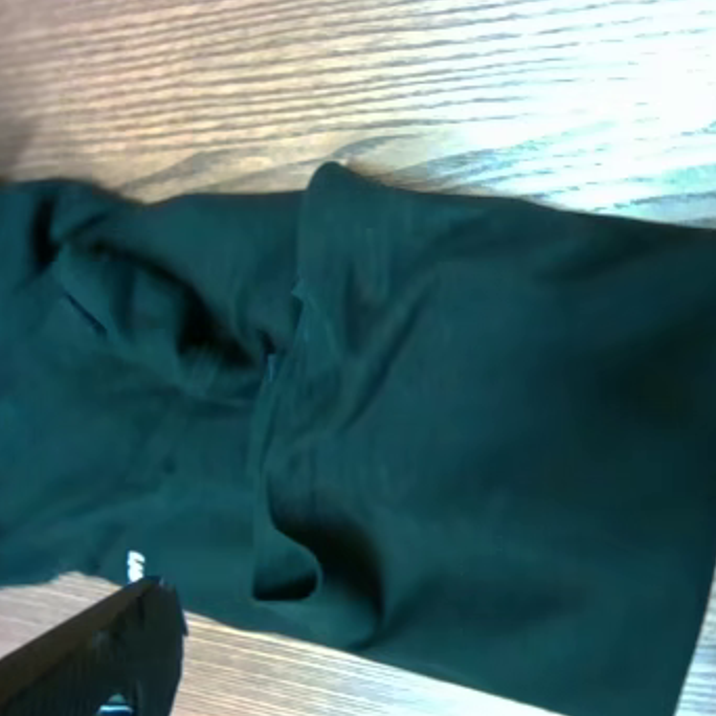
Query: depth of the black cloth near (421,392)
In centimetres, please.
Result: 24.9
Query: lateral offset of the black cloth from the gripper fingers? In centimetres, please. Use signs: + is right.
Result: -1.3
